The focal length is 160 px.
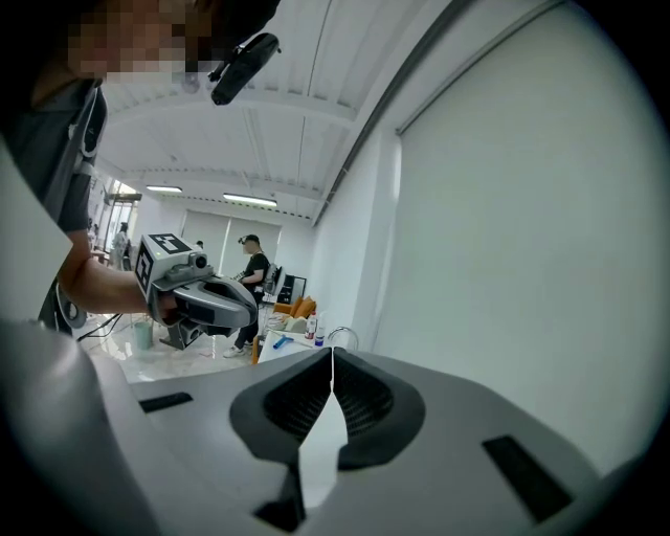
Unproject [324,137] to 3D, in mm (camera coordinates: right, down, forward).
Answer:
(-117, -1300, 1318)

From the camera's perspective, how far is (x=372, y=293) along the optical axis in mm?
952

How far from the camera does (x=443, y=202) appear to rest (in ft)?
1.950

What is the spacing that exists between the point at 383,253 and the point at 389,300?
293 millimetres

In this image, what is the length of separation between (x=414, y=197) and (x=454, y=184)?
27.7 cm

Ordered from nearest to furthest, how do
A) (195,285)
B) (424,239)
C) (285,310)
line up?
(195,285) → (424,239) → (285,310)

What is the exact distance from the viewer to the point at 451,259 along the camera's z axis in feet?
1.742

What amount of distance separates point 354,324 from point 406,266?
458mm

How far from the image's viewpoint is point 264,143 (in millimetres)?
1459

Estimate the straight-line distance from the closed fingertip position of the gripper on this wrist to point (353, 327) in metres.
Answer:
0.887

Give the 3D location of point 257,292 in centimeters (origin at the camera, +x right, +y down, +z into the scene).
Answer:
(-94.6, 29.9, 177.6)

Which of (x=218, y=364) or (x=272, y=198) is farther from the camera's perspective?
(x=272, y=198)

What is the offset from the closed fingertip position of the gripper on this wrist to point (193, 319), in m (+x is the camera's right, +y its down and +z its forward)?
(-0.155, 0.006, 0.032)

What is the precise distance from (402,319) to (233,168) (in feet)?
9.323

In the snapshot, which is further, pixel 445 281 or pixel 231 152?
pixel 231 152

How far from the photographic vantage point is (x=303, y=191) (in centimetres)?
241.6

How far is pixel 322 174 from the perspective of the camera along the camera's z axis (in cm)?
198.9

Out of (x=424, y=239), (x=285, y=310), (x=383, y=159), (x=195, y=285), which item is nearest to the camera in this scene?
(x=195, y=285)

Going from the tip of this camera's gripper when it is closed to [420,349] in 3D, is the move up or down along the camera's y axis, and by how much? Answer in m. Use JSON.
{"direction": "down", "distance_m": 0.297}

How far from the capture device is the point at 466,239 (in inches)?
18.52

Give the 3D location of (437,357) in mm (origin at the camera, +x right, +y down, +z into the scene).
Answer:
(386, 343, 496)

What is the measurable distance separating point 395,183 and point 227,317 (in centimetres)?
116.4

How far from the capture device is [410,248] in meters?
0.777

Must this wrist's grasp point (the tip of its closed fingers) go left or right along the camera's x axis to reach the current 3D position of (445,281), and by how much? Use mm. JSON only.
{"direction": "right", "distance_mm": 435}

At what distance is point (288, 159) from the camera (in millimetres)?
1737

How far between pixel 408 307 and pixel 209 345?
221.7cm

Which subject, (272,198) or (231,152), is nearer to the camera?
(231,152)
